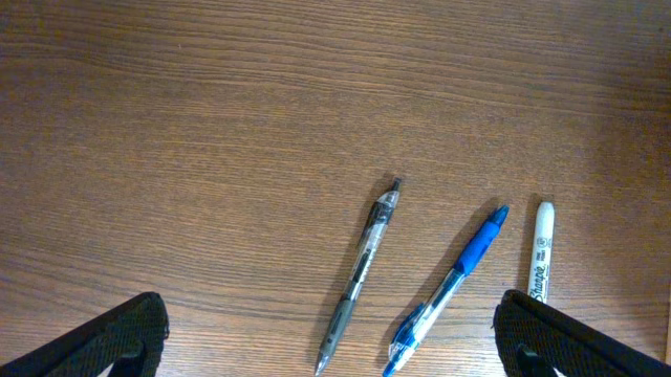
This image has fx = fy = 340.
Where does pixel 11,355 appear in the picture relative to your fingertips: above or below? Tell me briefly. Pixel 11,355 appears below the fingertips in the picture.
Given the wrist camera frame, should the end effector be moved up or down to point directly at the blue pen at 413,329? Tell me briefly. Down in the wrist-cam view.
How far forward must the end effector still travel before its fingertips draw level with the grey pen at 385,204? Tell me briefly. Roughly 13.4 cm.
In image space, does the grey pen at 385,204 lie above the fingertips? Yes.
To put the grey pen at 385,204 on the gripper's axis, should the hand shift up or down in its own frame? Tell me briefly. The gripper should go down.
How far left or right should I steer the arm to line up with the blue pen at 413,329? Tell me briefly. Looks like 5.3 cm to the right.
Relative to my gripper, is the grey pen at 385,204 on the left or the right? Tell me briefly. right
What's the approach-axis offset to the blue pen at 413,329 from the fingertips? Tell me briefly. About 9.4 cm.
